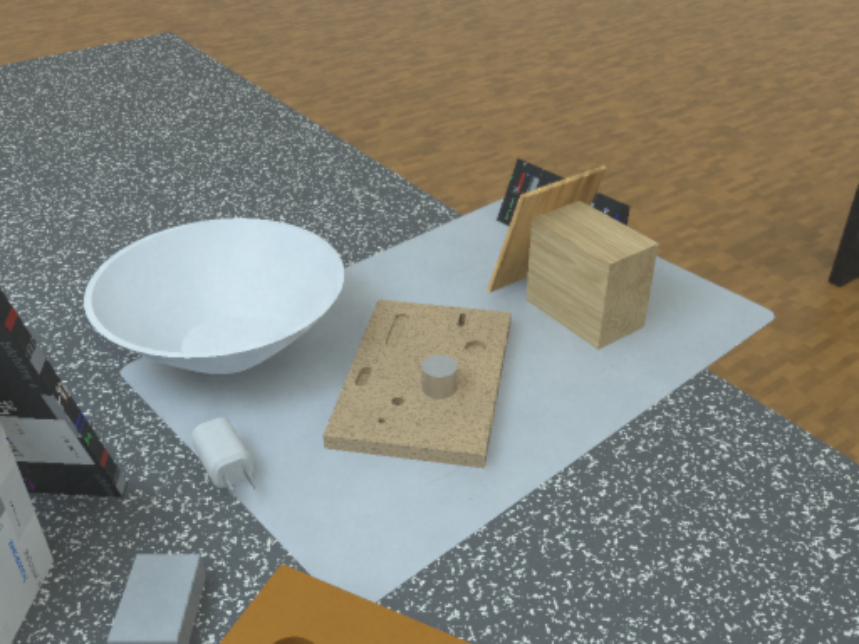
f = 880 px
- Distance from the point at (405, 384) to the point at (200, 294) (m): 0.184 m
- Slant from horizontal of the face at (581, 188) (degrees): 72°
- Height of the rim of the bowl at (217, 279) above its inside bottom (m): 0.053 m
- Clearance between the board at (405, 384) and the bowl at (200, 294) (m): 0.037 m
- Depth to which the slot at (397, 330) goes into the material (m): 0.003 m
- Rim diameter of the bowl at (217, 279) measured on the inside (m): 0.165 m
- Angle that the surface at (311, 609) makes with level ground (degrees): 0°
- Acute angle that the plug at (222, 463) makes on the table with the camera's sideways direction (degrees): 59°
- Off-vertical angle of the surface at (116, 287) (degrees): 40°
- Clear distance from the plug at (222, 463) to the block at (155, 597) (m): 0.049 m
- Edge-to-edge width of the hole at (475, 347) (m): 0.015 m
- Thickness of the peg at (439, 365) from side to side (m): 0.023 m
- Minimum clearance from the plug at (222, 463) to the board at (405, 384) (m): 0.046 m
